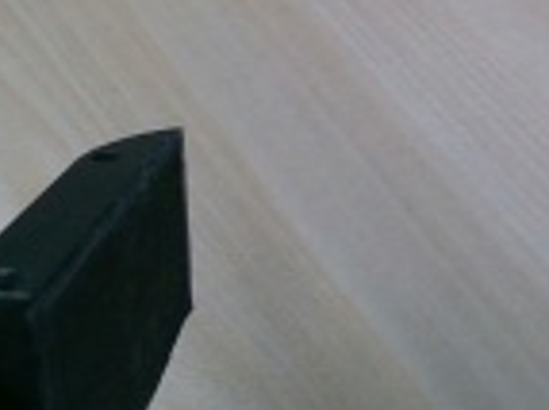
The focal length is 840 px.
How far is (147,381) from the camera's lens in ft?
0.30

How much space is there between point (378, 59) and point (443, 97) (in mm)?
17

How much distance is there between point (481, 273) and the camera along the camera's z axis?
14.8 cm

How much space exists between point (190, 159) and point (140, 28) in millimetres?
37

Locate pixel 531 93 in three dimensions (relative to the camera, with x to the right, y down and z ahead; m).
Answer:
(0.053, -0.023, 0.166)

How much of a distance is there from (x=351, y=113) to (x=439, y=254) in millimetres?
36

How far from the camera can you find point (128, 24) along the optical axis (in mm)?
186

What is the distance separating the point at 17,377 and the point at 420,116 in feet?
0.37

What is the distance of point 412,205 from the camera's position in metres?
0.16

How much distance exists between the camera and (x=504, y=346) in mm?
141

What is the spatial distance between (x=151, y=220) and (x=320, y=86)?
0.09 metres

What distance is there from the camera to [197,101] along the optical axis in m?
0.17

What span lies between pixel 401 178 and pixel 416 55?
0.03 m

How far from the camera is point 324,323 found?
0.15 m

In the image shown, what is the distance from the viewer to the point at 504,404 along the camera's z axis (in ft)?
0.45

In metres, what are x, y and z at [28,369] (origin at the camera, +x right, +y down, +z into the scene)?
(-0.019, 0.013, 0.069)

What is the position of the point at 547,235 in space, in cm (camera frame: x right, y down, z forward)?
(5.0, 0.6, 15.0)

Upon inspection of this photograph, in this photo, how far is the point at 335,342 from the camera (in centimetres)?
14.5
